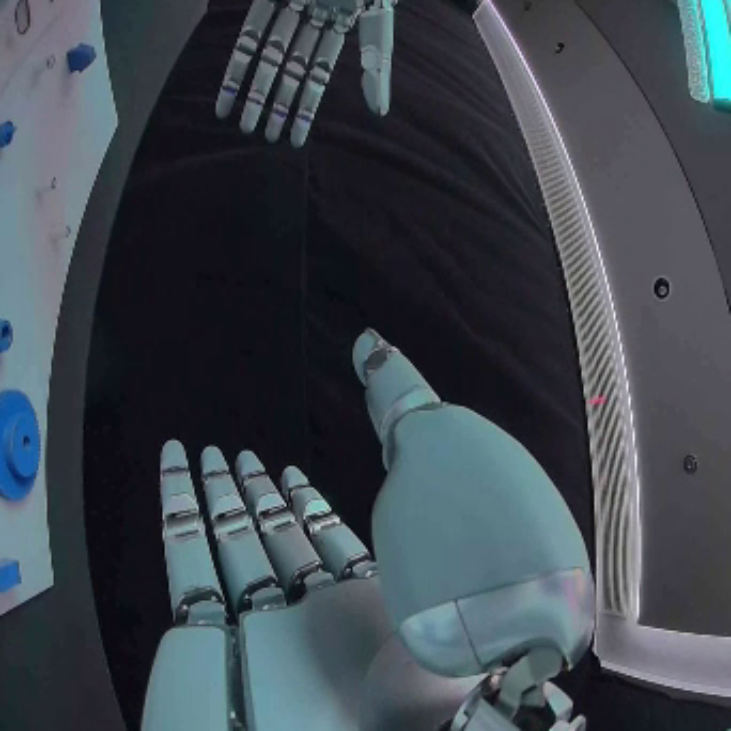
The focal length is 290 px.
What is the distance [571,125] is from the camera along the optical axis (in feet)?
3.953

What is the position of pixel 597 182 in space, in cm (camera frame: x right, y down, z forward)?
(116.4, -80.0, 109.4)

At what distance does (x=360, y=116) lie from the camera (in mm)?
944

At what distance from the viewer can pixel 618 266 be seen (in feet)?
3.259

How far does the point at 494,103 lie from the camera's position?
1.462 m

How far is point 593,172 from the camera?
3.647 feet

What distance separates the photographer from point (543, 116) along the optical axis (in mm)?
1375

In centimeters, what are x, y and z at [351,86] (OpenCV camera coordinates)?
(-6.9, -90.2, 97.7)

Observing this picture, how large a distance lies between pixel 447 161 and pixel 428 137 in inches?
4.50

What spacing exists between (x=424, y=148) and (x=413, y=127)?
0.331 feet

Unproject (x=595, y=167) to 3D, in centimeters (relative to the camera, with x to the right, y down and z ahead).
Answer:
(117.0, -87.6, 109.9)

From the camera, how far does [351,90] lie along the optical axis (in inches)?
38.15

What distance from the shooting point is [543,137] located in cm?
138.4

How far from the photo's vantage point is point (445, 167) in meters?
1.046
